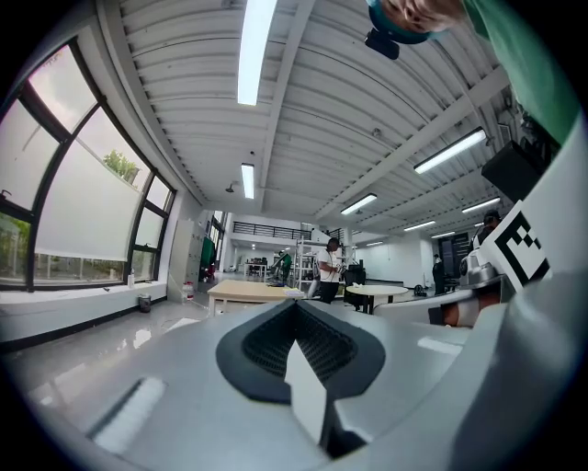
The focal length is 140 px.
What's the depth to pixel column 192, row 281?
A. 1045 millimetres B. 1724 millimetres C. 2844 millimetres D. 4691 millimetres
C
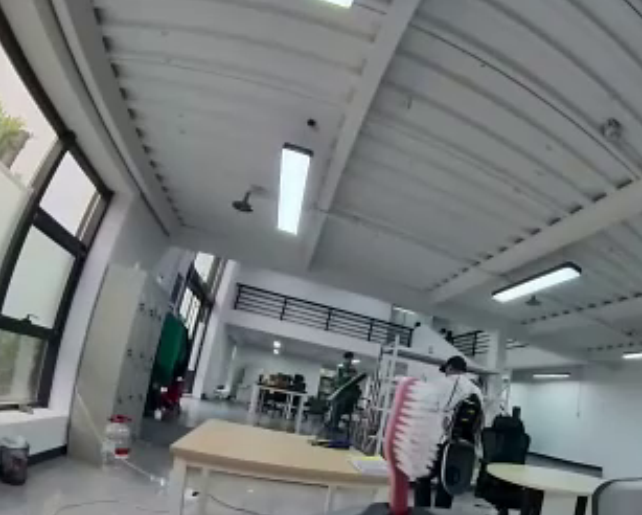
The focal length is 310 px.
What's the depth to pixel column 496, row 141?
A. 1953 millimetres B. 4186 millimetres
A
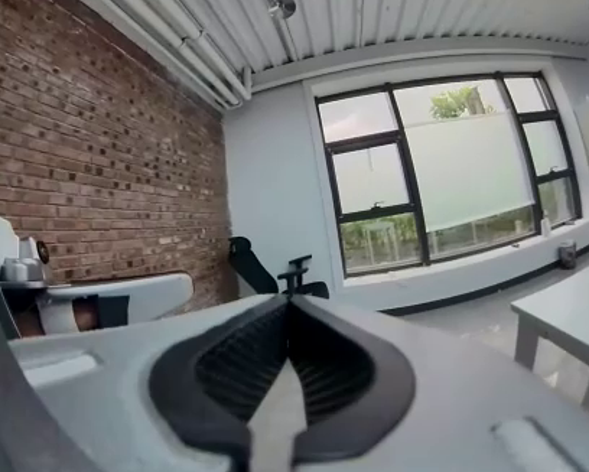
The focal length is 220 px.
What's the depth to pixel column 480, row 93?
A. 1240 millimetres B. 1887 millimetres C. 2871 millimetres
B
